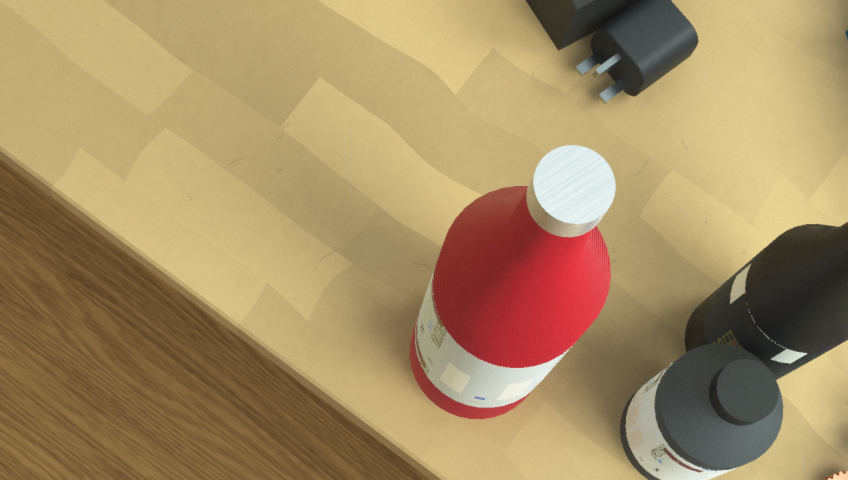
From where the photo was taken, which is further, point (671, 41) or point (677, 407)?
point (671, 41)

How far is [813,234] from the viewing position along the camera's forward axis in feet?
2.12

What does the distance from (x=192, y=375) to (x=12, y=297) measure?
0.689 ft

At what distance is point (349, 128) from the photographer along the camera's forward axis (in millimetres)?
818

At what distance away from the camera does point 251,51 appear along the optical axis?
2.712 ft

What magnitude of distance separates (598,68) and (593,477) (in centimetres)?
23.6

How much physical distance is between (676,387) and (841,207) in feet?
0.70

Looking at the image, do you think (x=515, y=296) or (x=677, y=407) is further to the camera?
(x=677, y=407)

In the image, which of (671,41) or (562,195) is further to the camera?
(671,41)

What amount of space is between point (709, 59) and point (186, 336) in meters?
0.79

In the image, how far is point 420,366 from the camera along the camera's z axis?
744 millimetres

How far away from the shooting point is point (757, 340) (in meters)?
0.69

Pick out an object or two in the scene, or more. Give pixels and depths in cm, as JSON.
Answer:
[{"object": "bottle", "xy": [702, 415], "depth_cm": 67.0}]

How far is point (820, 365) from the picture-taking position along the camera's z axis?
80.1 centimetres

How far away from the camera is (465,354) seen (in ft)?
2.09

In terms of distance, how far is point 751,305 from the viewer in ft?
2.23

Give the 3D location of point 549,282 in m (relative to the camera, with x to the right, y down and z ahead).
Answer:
(0.051, 0.017, 0.560)

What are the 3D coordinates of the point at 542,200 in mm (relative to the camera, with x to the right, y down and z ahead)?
(43, -14, 495)
